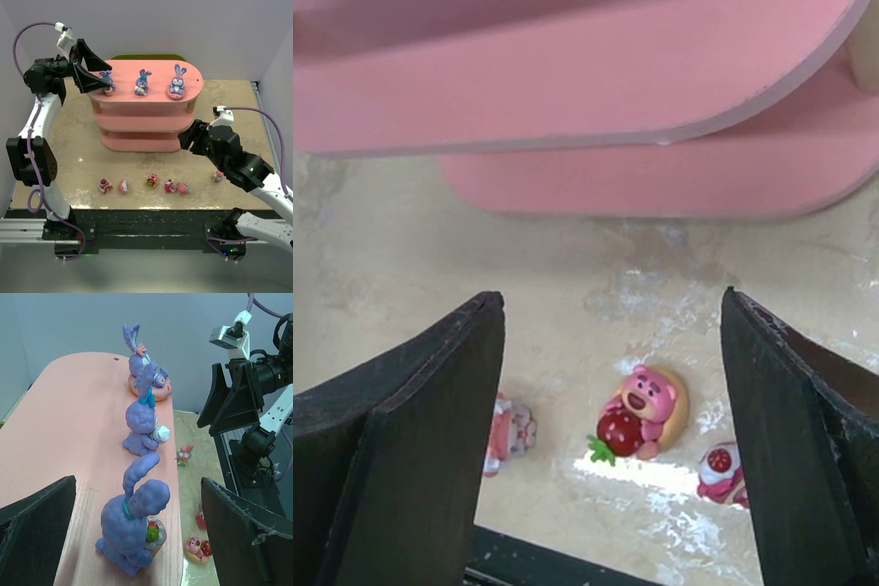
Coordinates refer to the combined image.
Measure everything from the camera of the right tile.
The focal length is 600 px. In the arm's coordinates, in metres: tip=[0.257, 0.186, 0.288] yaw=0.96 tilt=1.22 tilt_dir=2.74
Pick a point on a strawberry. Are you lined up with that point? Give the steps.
Strawberry: at (644, 413)
Spot straight below the gripper: (826, 369)
Offset right in the image ≈ -0.109 m
Offset up in the image ≈ -0.027 m
Image right, in the arm's axes = (cos(yaw), sin(yaw)) = (cos(0.96), sin(0.96)) = (0.574, 0.819)
Image up, in the arm's axes = (-sin(yaw), cos(yaw)) = (-0.819, 0.574)
Move = offset right × image right + offset up × image up = -0.109 × (0.574, 0.819) + (-0.027) × (-0.819, 0.574) = (-0.040, -0.105) m
Target = tip + move = (0.257, 0.186) + (-0.040, -0.105) = (0.217, 0.081) m
Length of the move = √((-0.040)² + (-0.105)²) = 0.112 m
Lined up (within 0.02 m)? 0.112 ≥ 0.02, so no
